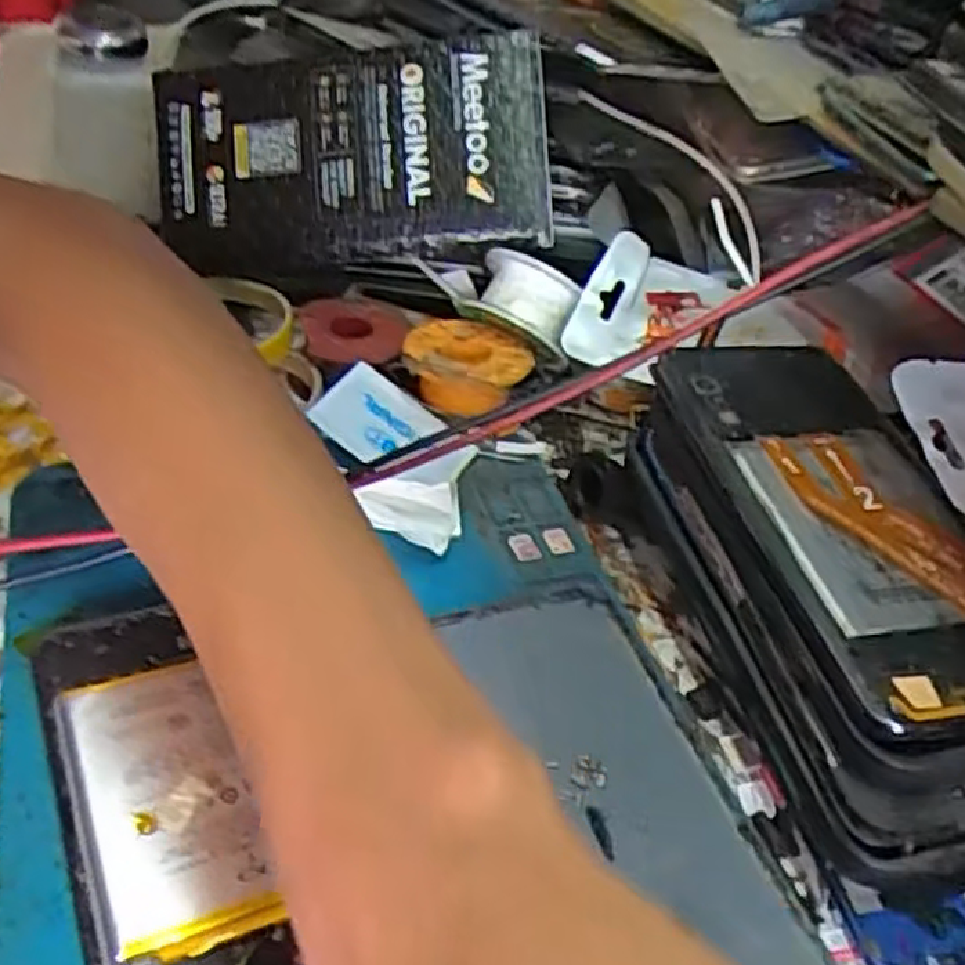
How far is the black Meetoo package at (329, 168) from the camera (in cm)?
45.0
